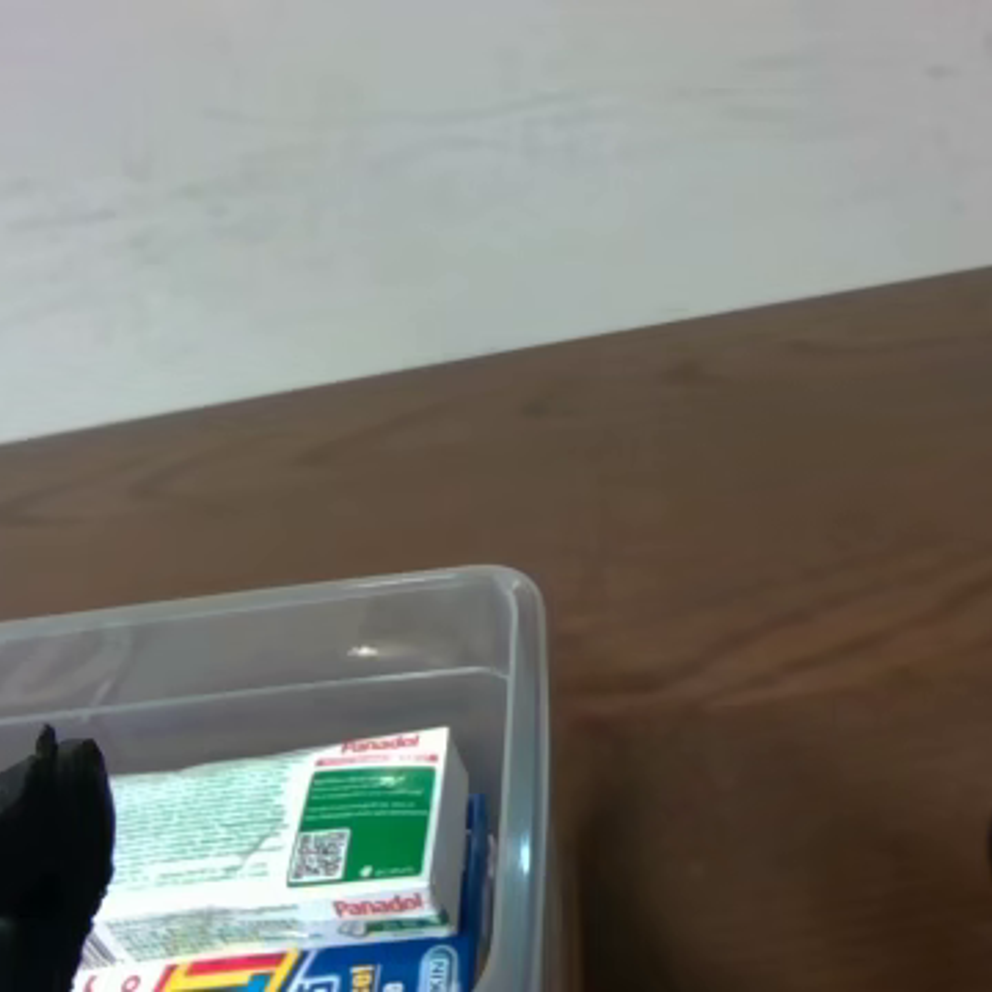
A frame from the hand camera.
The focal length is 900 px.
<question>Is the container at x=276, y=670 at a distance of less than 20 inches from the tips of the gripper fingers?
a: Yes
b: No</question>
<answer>a: Yes</answer>
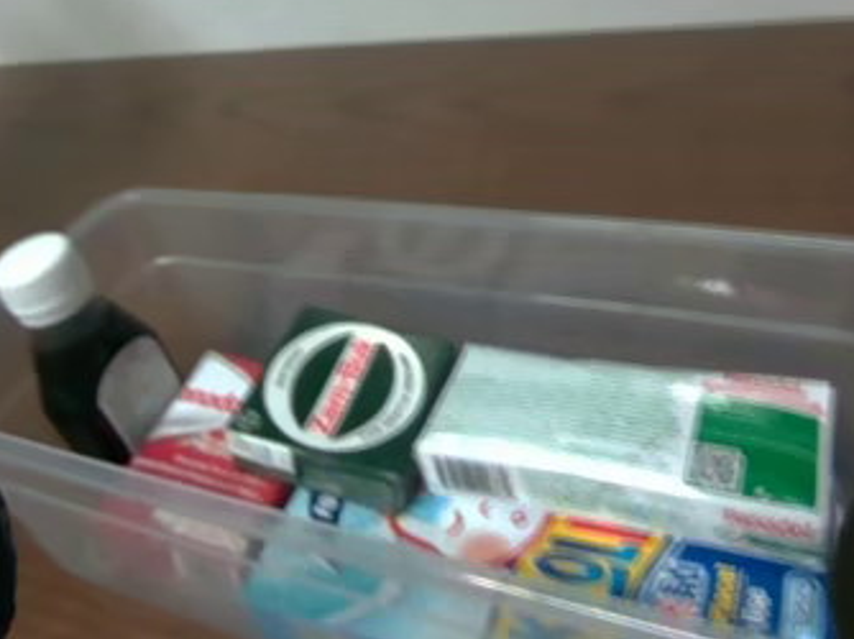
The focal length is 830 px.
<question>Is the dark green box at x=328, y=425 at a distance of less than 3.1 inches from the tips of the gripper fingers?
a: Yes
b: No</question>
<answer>b: No</answer>
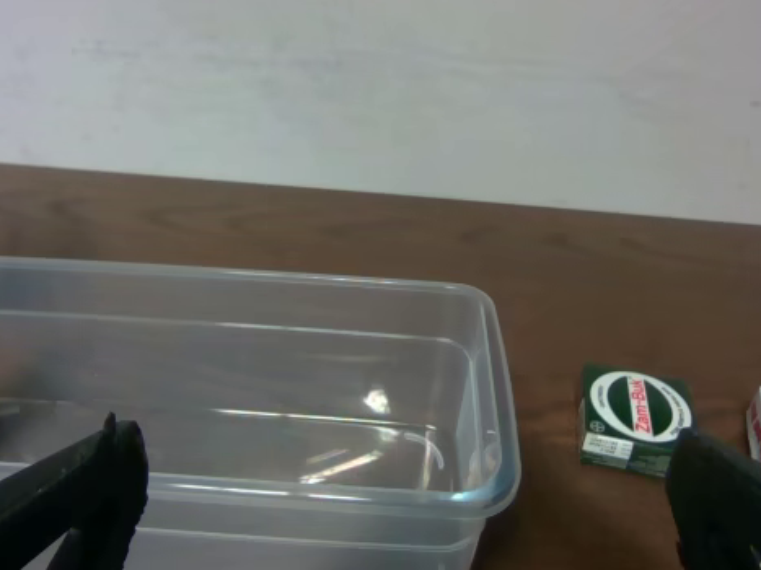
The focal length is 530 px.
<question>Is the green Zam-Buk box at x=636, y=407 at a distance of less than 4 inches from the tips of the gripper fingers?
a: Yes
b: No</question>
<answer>b: No</answer>
